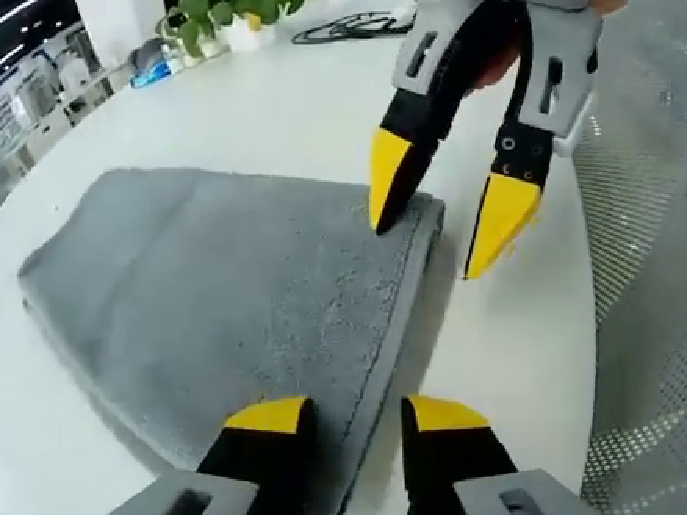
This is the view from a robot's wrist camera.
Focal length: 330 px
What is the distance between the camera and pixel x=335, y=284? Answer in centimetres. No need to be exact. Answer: 15
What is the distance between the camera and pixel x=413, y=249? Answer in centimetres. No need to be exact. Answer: 16
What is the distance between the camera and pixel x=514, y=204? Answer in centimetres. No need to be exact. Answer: 12
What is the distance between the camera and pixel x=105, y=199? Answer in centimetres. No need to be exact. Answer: 26
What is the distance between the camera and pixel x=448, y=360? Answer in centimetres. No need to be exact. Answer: 14
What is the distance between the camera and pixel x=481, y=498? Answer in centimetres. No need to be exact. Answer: 5
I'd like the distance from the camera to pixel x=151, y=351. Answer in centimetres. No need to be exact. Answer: 15
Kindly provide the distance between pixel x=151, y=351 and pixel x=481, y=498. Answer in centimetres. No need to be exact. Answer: 16
